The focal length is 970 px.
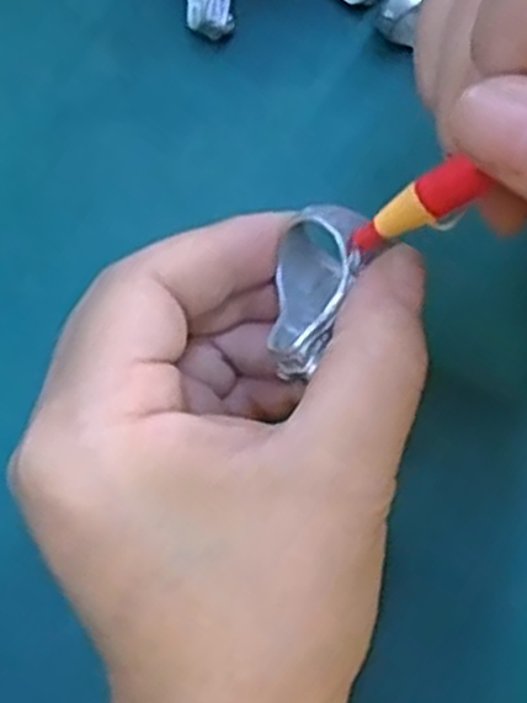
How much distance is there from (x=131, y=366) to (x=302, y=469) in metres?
0.037

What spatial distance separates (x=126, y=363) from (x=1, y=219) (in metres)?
0.115

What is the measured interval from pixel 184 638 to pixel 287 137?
158 mm

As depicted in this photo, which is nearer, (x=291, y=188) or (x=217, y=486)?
(x=217, y=486)

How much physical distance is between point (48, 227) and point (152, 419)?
0.379 feet

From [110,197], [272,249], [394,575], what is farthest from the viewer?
[110,197]

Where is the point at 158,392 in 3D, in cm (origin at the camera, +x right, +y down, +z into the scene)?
(-2.0, 0.7, 18.4)

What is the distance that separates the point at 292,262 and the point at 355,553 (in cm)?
6.6

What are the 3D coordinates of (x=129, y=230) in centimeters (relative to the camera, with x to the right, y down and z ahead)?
(-3.8, -3.5, 27.7)

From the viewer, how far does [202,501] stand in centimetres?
17.8

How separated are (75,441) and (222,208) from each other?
12.0 centimetres

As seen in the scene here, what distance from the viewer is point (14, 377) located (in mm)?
271

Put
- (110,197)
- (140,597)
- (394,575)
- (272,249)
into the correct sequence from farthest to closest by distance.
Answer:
1. (110,197)
2. (394,575)
3. (272,249)
4. (140,597)

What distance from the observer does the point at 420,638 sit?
0.802 feet

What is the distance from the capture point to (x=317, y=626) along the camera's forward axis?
180mm

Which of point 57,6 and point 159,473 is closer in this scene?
point 159,473

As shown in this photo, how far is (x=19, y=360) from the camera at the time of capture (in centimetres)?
27.1

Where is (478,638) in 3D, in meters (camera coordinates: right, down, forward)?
(0.054, 0.071, 0.248)

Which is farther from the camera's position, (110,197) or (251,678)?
(110,197)

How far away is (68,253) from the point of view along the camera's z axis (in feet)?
0.905

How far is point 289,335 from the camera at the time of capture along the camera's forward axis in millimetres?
206

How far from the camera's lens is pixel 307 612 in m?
0.178

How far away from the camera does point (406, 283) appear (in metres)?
0.198
